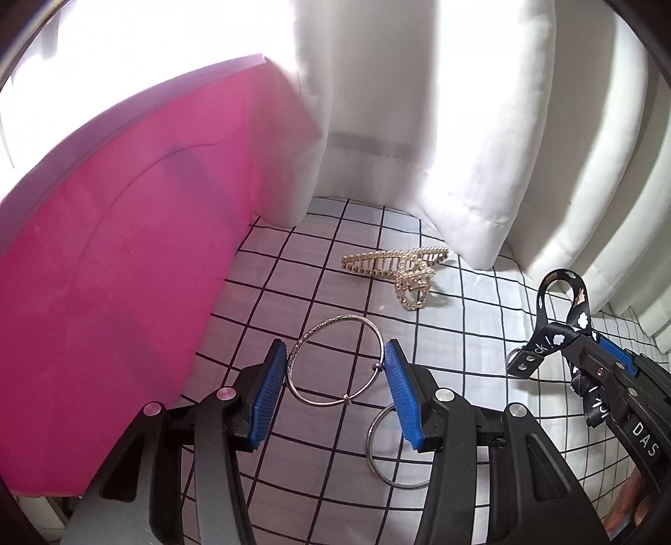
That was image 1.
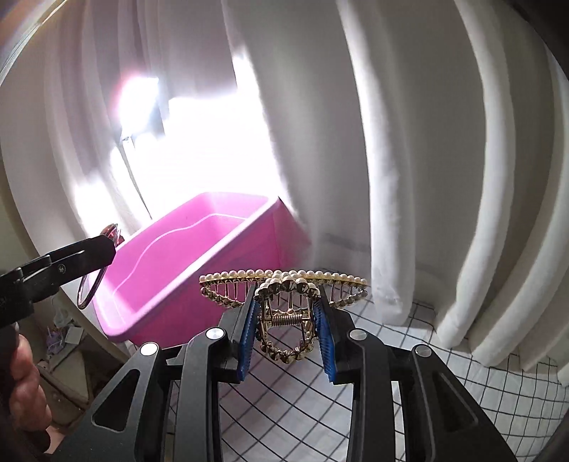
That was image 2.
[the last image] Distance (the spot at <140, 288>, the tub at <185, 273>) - 25.0cm
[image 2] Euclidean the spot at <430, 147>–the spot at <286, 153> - 19.4cm
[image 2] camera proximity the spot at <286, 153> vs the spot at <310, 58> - the spot at <310, 58>
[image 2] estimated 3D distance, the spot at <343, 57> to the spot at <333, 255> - 35.0cm
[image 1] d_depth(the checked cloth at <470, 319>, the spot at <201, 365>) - 3.5cm
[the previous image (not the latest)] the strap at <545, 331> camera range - 12.3cm
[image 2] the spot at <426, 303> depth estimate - 32.5cm
